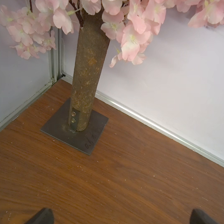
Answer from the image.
Report the distance the dark base plate at (77,133) lies ahead of the fingertips along the gripper's heading. Roughly is fine.
Answer: 0.28 m
which way to nudge the arm for the dark base plate at (77,133), left or right
Answer: Left
